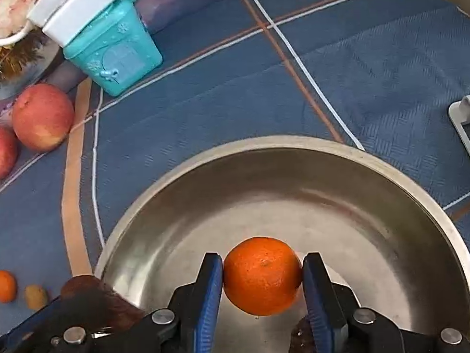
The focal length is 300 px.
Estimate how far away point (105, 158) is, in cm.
24.0
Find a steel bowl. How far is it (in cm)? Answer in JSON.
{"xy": [285, 154], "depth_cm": 16.9}
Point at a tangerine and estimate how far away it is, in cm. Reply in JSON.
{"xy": [263, 274], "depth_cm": 11.9}
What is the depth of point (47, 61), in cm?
28.0
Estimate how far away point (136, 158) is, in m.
0.227
